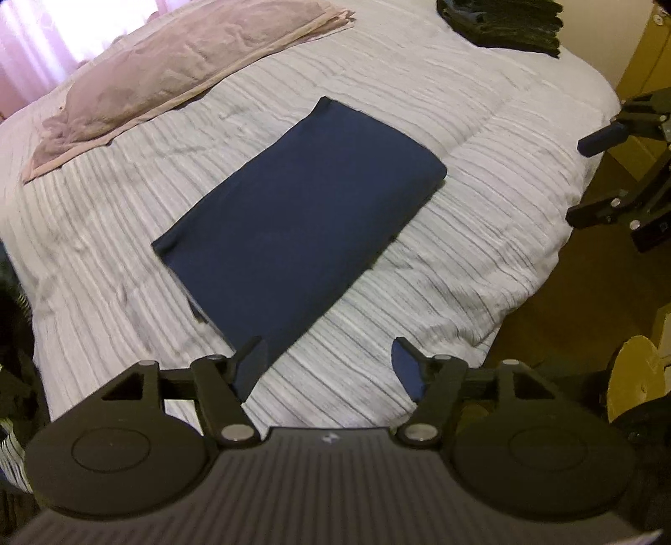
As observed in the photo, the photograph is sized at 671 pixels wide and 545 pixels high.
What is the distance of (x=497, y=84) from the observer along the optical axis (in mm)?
484

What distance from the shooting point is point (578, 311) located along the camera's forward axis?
809 millimetres

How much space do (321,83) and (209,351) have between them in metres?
0.487

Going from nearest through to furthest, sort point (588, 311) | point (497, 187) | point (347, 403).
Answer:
point (347, 403)
point (497, 187)
point (588, 311)

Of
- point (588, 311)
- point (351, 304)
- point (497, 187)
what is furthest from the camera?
point (588, 311)

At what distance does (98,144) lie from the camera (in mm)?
377

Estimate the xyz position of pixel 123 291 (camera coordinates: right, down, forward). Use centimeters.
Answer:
(-26.3, 2.6, 32.3)

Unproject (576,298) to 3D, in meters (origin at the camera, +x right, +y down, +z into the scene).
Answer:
(0.852, 0.098, 0.826)

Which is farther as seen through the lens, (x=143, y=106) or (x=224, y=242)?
(x=143, y=106)

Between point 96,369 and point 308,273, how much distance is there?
0.287 m

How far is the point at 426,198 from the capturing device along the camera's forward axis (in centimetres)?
37.8

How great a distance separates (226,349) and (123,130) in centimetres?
43.4

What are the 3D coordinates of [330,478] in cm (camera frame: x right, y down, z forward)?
(0.0, 3.9, 4.8)

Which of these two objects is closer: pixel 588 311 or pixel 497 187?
pixel 497 187

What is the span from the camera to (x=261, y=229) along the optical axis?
13.33 inches

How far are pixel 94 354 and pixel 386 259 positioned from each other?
14.74 inches

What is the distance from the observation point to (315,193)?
353mm

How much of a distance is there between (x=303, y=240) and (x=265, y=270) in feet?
0.172

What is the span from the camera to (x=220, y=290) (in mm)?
311

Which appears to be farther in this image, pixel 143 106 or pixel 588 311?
pixel 588 311

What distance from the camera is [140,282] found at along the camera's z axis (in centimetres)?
32.9

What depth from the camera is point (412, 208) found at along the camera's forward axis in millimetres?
357

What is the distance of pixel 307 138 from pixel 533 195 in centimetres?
32.7
